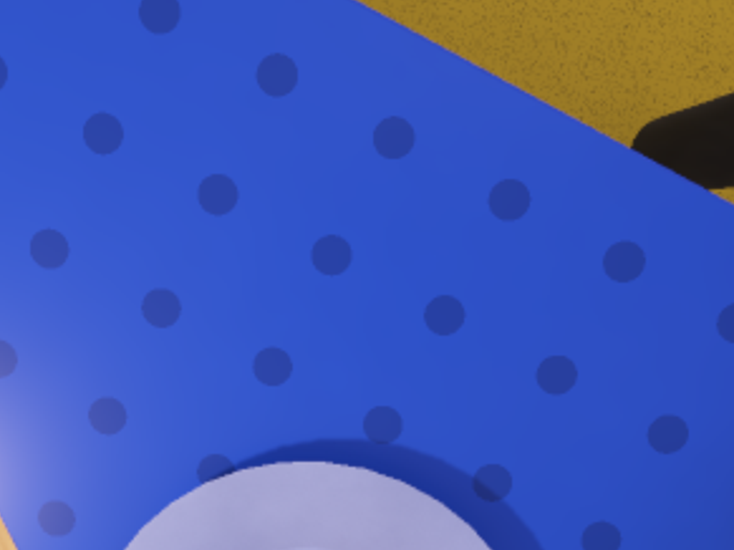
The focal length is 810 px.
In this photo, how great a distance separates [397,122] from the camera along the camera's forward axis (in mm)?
373

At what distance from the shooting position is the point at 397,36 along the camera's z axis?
371 mm

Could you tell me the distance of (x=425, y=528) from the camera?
0.372 m

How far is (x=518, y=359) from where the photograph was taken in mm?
381

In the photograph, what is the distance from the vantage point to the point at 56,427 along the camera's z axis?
1.233 feet

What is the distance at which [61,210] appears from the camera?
37.0 centimetres

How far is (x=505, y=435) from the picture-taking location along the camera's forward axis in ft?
1.258

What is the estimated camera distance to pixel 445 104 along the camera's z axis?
37.3 cm

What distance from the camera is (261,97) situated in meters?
0.370
